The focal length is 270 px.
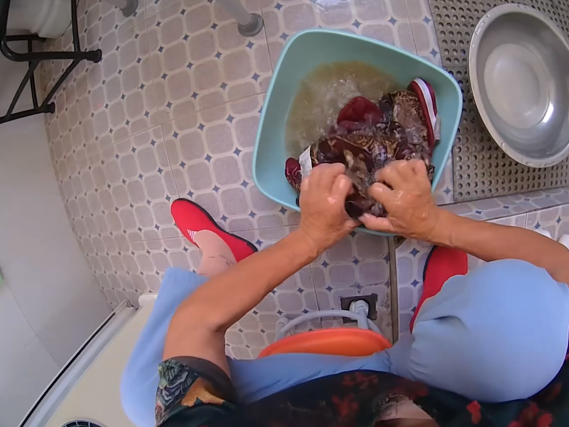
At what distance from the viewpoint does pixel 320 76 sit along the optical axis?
1.491 feet

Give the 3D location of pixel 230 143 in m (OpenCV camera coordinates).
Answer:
(-0.122, -0.154, 0.585)

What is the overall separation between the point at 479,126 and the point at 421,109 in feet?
0.59

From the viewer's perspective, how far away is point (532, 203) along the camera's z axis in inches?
15.97

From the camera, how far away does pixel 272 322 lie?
74.8 centimetres

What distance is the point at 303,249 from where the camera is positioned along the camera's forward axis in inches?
15.96

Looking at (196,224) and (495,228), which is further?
(196,224)

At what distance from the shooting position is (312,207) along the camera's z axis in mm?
408

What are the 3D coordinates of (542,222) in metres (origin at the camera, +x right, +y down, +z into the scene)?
(0.539, 0.021, 0.376)

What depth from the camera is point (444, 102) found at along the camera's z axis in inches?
14.65

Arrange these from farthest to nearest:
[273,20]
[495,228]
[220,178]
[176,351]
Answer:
[220,178]
[273,20]
[495,228]
[176,351]

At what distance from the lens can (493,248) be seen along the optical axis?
11.05 inches

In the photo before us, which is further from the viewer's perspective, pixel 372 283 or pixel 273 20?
pixel 372 283

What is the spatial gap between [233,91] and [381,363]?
598mm

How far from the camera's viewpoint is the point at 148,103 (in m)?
0.58

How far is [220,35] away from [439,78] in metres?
0.46

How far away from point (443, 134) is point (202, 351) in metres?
0.49

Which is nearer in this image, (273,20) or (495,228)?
(495,228)

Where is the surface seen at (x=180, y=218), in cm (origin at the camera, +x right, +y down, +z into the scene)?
(-26.0, 1.2, 64.3)

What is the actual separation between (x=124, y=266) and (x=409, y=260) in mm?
867

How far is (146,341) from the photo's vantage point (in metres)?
0.32

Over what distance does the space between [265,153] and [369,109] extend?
20.9cm

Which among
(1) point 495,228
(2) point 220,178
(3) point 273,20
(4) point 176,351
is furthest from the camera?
(2) point 220,178
